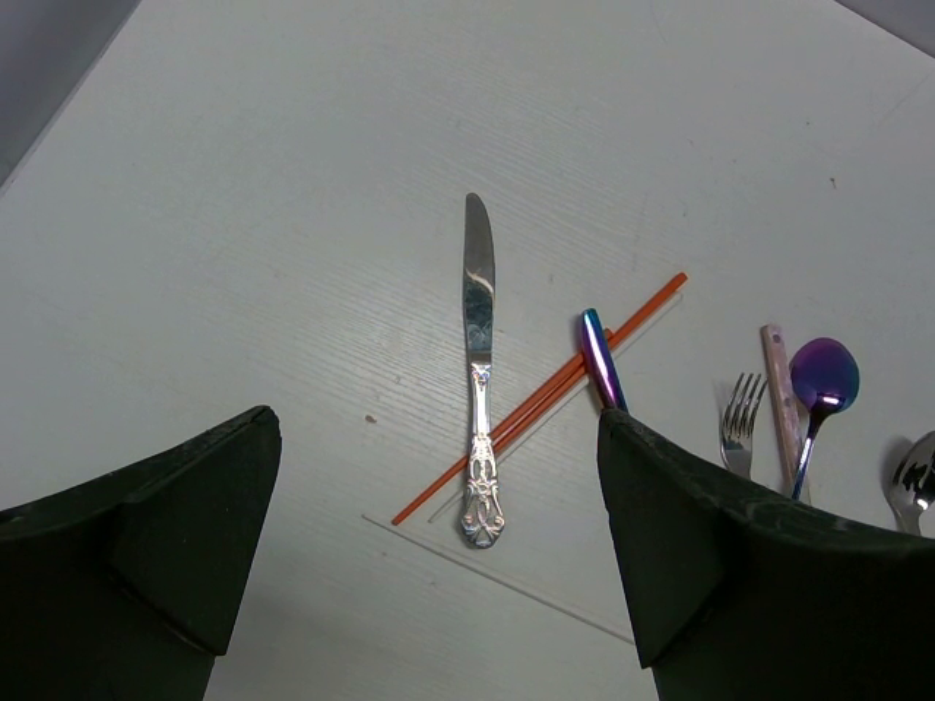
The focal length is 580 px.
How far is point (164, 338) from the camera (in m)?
0.336
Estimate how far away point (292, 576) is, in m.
0.325
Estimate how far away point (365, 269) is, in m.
0.367
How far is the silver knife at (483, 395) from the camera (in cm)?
37.7
